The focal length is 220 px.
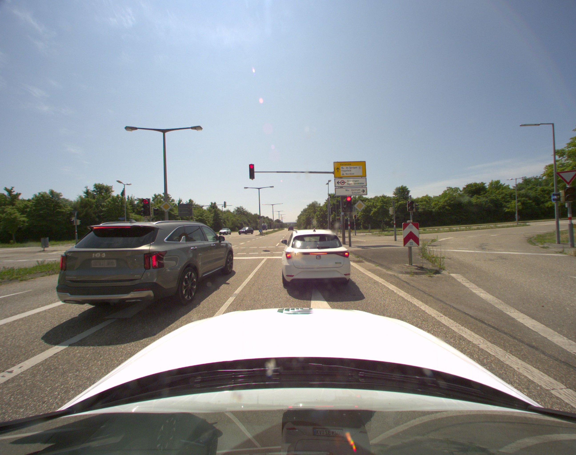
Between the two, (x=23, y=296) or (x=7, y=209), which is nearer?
(x=23, y=296)

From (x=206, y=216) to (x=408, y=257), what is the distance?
67.1m

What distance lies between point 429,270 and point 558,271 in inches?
145

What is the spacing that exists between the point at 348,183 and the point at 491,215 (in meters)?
61.7

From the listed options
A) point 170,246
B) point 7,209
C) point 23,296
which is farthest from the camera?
point 7,209

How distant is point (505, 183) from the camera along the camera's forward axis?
2546 inches

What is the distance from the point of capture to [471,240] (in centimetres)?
1762

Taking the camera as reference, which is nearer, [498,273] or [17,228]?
[498,273]

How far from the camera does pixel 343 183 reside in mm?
17004

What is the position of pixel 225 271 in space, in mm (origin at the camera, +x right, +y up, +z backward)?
(-2159, -1428, -6947)

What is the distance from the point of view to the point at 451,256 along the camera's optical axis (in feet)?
31.6

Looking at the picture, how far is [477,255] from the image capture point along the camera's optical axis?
962 cm

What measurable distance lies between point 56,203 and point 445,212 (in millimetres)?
87133

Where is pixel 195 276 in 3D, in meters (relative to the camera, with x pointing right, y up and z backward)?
(-2.07, -1.05, -4.61)

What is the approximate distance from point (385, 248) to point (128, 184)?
31.3 m

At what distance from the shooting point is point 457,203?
55.8 meters

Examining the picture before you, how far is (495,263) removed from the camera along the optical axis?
25.2 feet

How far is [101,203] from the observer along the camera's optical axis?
1940 inches

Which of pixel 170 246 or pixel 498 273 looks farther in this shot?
pixel 498 273

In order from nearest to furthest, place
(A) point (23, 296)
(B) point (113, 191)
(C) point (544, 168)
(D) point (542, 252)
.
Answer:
1. (A) point (23, 296)
2. (D) point (542, 252)
3. (C) point (544, 168)
4. (B) point (113, 191)

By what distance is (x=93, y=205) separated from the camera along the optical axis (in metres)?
48.8

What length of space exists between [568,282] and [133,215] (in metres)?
63.0

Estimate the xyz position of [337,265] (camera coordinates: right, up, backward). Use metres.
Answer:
(1.02, -0.87, -4.87)
